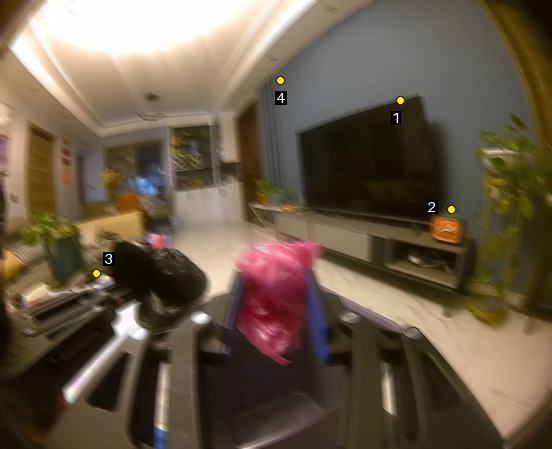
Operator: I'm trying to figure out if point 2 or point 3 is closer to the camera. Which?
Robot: point 3
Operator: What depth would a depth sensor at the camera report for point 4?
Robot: roughly 252.4 centimeters
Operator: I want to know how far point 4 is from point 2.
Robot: roughly 268.9 centimeters
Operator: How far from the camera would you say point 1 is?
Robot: roughly 104.7 centimeters
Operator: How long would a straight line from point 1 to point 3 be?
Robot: roughly 196.4 centimeters
